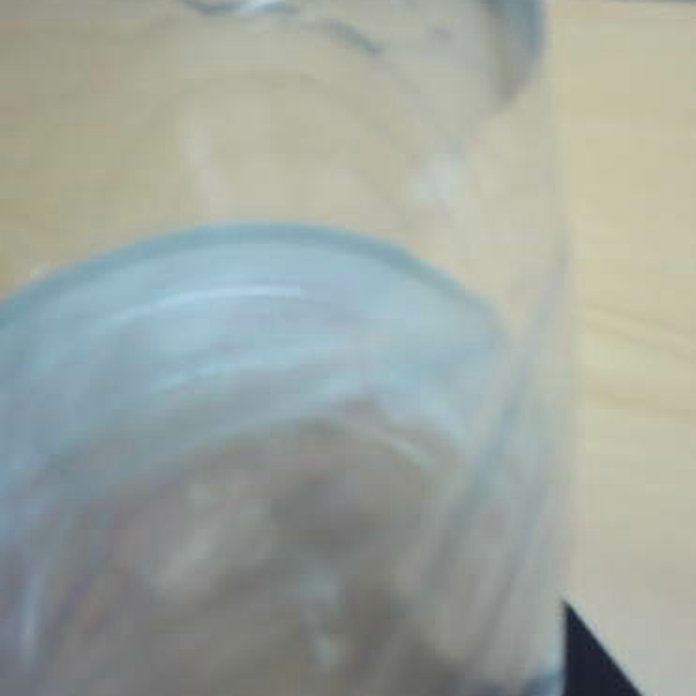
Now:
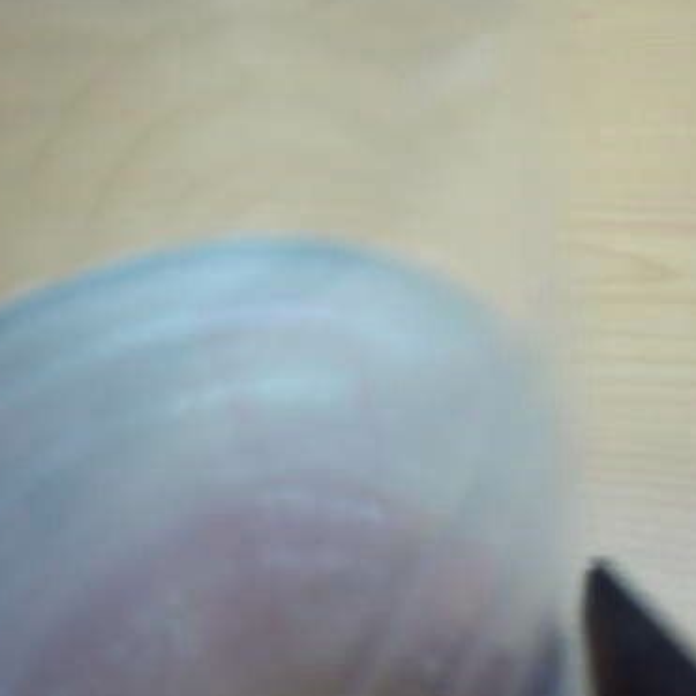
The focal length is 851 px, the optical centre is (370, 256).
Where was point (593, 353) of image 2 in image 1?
out of view
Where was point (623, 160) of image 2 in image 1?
out of view
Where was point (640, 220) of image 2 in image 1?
out of view
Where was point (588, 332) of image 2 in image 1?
out of view
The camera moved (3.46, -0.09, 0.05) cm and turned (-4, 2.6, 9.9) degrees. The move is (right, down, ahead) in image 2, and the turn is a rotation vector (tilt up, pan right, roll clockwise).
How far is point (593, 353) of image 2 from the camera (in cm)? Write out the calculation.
In image 1: out of view, so can't triangulate
Estimated depth ≈ 23.9 cm
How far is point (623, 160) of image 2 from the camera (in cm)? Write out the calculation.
In image 1: out of view, so can't triangulate
Estimated depth ≈ 30.8 cm
